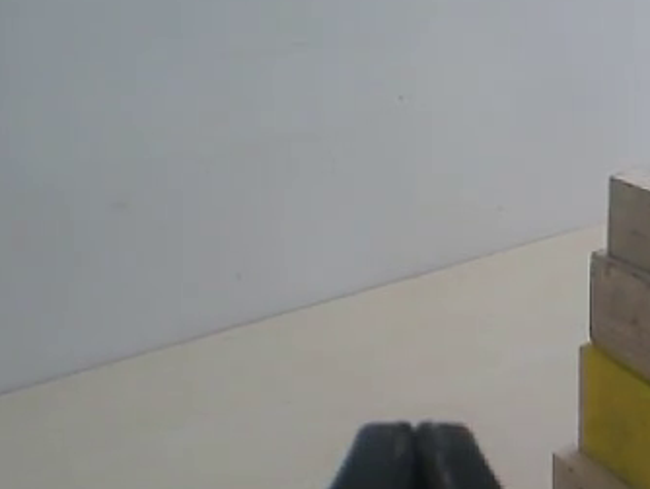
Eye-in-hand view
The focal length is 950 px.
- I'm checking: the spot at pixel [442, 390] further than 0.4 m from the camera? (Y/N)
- Y
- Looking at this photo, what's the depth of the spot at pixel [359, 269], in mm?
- 816 mm
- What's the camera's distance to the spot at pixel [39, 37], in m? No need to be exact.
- 0.65 m
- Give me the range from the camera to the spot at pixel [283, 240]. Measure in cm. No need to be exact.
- 78 cm
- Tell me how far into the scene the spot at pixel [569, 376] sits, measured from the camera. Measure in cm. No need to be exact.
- 67 cm
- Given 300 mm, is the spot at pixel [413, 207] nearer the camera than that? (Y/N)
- N
